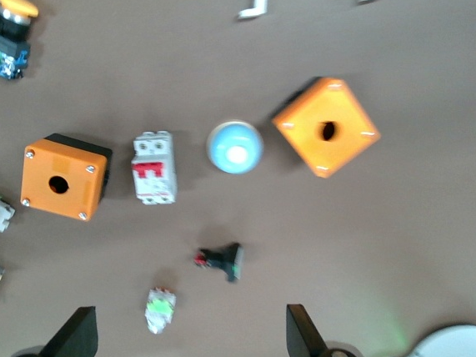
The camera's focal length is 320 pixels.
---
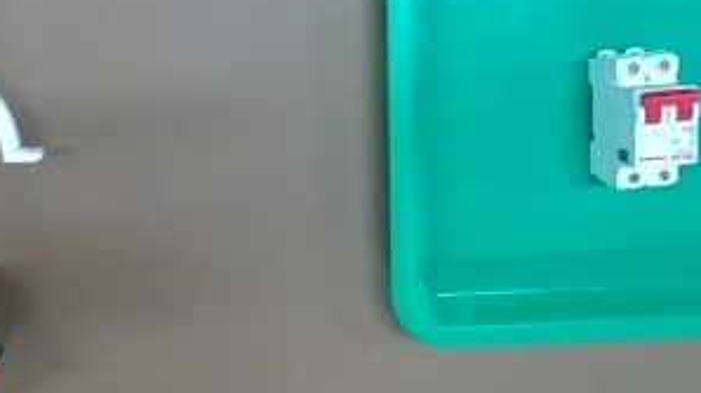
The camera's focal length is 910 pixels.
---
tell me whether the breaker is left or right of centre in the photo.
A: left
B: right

B

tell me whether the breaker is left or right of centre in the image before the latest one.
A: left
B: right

A

